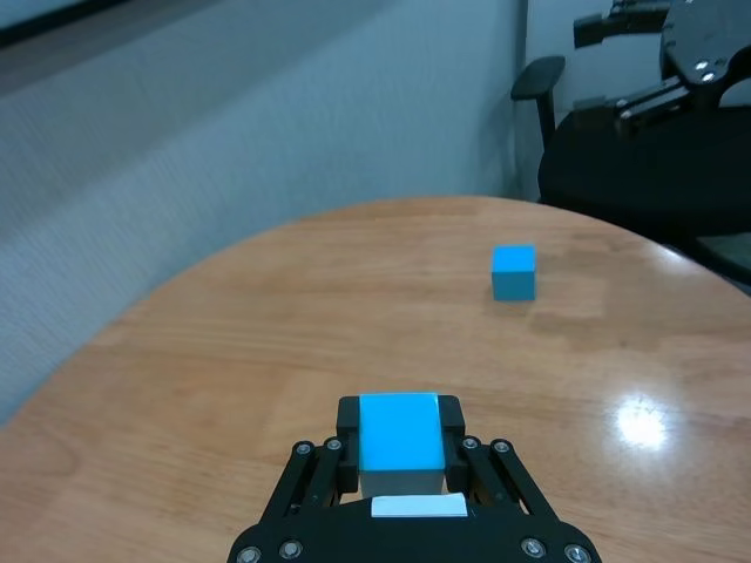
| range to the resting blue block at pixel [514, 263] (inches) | 13.2 |
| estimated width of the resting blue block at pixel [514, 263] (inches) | 1.2 |
